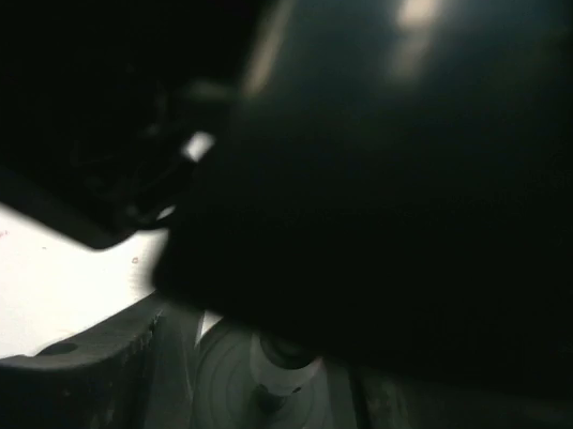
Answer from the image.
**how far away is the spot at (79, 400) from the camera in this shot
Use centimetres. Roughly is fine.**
6 centimetres

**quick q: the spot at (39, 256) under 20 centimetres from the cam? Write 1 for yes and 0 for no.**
0

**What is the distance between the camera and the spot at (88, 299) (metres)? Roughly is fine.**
0.27 metres

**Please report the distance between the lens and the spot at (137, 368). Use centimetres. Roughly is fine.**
8 centimetres

